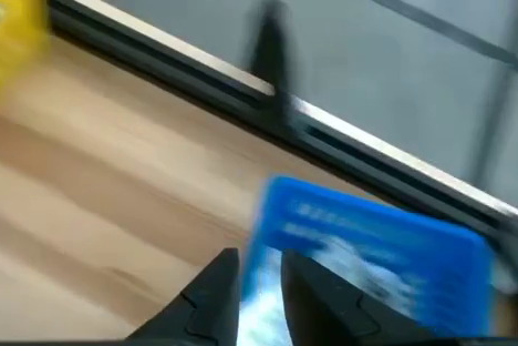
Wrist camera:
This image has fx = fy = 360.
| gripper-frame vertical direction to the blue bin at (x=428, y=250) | Down. |
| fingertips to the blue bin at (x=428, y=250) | 12.1cm. |
